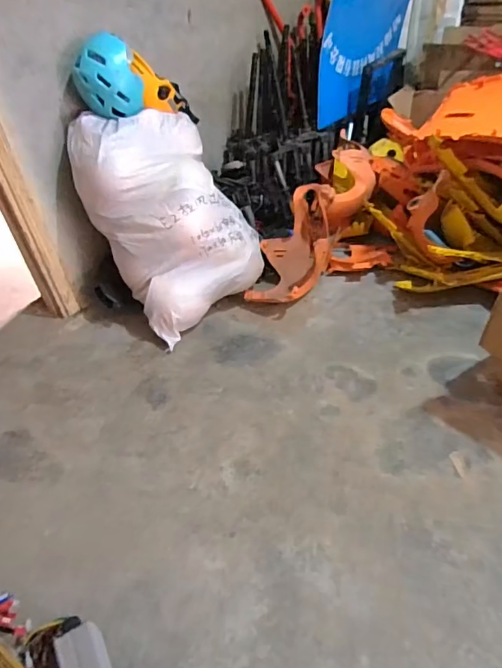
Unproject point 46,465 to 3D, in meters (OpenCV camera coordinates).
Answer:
(-0.559, 0.361, 1.280)

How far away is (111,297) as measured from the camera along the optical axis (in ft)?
5.248

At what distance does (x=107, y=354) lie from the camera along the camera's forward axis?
157.5cm

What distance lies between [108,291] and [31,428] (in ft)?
1.643

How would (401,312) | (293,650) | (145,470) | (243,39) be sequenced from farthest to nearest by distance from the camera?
(243,39) → (401,312) → (145,470) → (293,650)

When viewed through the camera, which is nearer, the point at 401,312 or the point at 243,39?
the point at 401,312

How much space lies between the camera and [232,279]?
1.587 m

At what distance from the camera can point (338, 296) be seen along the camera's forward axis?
1715 millimetres

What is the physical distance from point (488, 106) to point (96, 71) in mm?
1183

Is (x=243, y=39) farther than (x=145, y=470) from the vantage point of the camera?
Yes

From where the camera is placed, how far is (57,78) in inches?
54.63

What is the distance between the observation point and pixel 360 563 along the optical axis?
999 mm

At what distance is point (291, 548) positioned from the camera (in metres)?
1.046

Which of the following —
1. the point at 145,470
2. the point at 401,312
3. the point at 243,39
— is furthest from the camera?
the point at 243,39

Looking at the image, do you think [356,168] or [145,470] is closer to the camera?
[145,470]

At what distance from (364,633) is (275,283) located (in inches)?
45.65

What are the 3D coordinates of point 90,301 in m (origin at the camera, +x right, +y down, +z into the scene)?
(-0.600, -0.122, 1.748)

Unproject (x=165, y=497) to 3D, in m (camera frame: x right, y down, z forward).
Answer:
(-0.212, 0.406, 1.157)

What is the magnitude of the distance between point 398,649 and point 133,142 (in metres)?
1.384

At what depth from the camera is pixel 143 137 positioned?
136.3 cm

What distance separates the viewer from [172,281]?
1.490 meters

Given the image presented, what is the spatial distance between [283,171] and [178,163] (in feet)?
2.213

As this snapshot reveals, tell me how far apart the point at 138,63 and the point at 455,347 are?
4.145 feet
